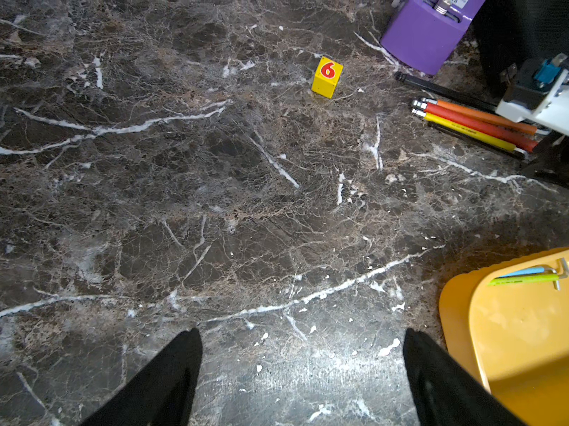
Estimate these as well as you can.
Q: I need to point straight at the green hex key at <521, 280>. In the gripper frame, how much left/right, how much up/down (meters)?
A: right 0.272 and down 0.127
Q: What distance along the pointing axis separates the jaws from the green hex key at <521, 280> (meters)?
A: 0.168
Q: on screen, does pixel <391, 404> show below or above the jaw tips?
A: below
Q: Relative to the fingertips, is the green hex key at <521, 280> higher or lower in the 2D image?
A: higher
